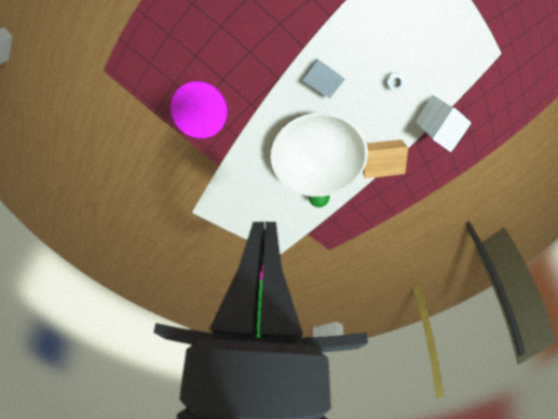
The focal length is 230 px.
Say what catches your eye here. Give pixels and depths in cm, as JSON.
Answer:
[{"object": "bowl", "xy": [318, 154], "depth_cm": 35.9}, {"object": "nut", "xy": [399, 82], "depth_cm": 25.8}, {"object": "block", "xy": [323, 78], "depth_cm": 25.9}, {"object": "coaster", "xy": [199, 109], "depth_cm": 31.3}, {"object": "ball", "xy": [318, 201], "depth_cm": 38.4}]

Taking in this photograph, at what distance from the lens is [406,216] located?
1474 mm

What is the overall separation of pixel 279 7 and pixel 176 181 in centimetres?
133.3

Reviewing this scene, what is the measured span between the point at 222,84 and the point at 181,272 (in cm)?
232.4

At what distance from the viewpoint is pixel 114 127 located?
3.557ft

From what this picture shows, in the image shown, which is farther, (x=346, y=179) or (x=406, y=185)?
(x=406, y=185)

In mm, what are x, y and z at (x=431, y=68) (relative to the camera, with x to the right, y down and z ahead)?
(228, -206, 239)

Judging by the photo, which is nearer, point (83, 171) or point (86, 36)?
point (86, 36)

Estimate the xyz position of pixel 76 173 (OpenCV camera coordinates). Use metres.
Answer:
(-1.690, -0.263, 1.347)

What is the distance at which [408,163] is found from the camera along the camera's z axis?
363mm

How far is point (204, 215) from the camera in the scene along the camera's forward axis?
18.99 inches

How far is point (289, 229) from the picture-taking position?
49.8 centimetres

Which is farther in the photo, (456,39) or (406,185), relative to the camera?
(406,185)

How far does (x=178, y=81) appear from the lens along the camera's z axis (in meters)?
0.283

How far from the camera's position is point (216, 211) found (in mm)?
470

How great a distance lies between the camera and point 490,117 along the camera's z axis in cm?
26.9

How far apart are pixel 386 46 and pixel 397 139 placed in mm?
154

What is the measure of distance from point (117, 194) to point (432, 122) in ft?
6.352
